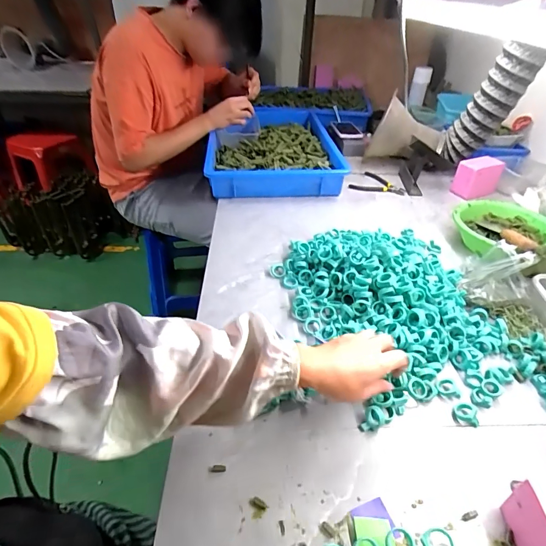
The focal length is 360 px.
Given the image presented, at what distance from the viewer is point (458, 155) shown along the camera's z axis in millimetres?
1041

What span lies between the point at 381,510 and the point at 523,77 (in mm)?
998

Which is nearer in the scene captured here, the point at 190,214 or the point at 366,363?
the point at 366,363

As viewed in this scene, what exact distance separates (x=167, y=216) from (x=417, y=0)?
2.981 ft

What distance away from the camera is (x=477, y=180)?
96.6 cm

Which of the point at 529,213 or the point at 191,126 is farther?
the point at 191,126

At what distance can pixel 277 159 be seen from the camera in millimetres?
1067

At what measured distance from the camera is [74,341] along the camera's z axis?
29.8 centimetres

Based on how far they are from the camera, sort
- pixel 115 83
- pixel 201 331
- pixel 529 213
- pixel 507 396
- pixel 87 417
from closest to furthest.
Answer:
pixel 87 417 → pixel 201 331 → pixel 507 396 → pixel 529 213 → pixel 115 83

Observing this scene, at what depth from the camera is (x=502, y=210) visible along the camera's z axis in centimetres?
82.4

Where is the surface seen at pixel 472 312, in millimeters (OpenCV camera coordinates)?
(337, 66, 608)

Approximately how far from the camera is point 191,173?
1222 mm

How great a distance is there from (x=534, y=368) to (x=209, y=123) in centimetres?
104.5

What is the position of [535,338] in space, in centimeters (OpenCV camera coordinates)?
(40.0, 10.0, 54.8)

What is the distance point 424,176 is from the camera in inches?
42.49

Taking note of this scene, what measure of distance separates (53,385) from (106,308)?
0.088m

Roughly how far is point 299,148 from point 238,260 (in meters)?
0.554

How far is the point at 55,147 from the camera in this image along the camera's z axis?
6.660ft

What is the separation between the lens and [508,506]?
37.2cm

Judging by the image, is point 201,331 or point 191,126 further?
point 191,126

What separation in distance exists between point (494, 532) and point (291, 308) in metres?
0.380

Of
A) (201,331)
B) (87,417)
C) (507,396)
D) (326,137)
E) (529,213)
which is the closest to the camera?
(87,417)

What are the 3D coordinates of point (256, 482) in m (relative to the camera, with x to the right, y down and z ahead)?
(-0.019, 0.234, 0.404)
